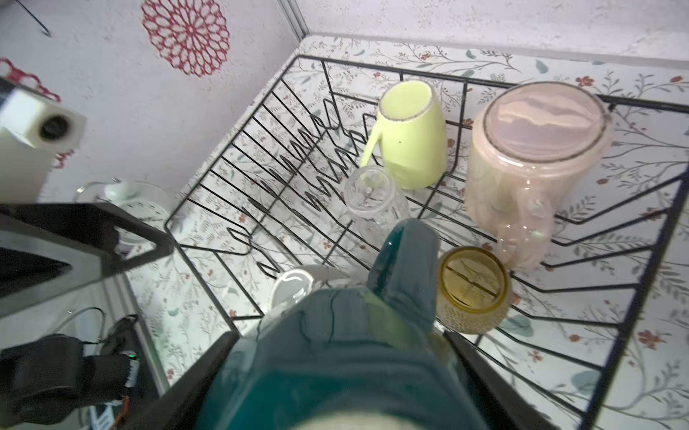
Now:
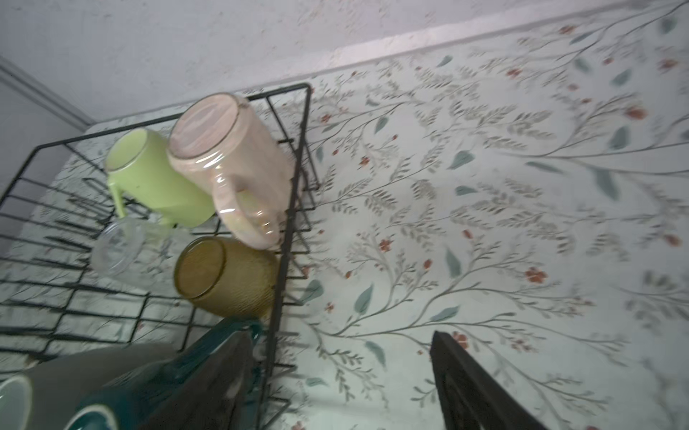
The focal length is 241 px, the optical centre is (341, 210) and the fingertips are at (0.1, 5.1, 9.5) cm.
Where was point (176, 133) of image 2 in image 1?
[497, 116]
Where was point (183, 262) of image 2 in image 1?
[449, 261]
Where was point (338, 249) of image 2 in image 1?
[570, 303]
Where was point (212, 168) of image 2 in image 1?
[531, 179]
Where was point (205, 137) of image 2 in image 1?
[542, 139]
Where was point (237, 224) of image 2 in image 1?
[523, 244]
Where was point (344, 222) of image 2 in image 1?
[589, 276]
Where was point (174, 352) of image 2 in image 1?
[354, 284]
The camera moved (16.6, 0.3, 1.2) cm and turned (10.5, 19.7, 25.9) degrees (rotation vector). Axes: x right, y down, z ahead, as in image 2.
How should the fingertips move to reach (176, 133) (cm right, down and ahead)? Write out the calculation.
Match in image 1: (497, 116)
Lens distortion: small
Corrected for the turn = (497, 116) rotated by (-10.5, -19.7, -25.9) degrees = (358, 139)
Parallax in x = 358 - 176 = 182 px
Pixels from centre = 358 - 341 = 17 px
Depth = (focal length · move right - pixels from centre · move ahead) / parallax = (241 · 16.6 - 17 · 1.2) / 182 = (4000.6 - 20.4) / 182 = 3980.2 / 182 = 21.9 cm
Right of the camera ≈ -15.1 cm
Down from the camera ≈ -6.6 cm
From the fingertips = (right, down, depth) - fingertips = (-15.1, -6.6, 21.9) - (0.1, 5.1, 9.5) = (-15.2, -11.7, 12.4) cm
Would closing now pinch that exact spot? no
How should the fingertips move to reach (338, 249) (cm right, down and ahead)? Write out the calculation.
Match in image 1: (570, 303)
Lens distortion: small
Corrected for the turn = (570, 303) rotated by (-10.5, -19.7, -25.9) degrees = (476, 252)
Parallax in x = 476 - 338 = 138 px
Pixels from centre = 476 - 341 = 135 px
Depth = (focal length · move right - pixels from centre · move ahead) / parallax = (241 · 16.6 - 135 · 1.2) / 138 = (4000.6 - 162) / 138 = 3838.6 / 138 = 27.8 cm
Right of the camera ≈ -0.3 cm
Down from the camera ≈ 4.2 cm
From the fingertips = (right, down, depth) - fingertips = (-0.3, 4.2, 27.8) - (0.1, 5.1, 9.5) = (-0.4, -0.9, 18.3) cm
Would closing now pinch that exact spot? no
